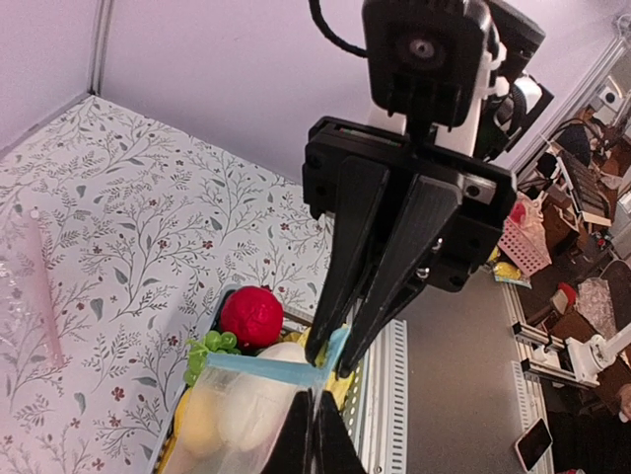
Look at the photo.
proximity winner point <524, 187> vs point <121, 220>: point <121, 220>
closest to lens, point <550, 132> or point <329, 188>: point <329, 188>
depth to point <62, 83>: 0.563 m
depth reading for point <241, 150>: 0.778 m
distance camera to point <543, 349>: 0.751 m
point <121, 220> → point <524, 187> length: 0.853 m
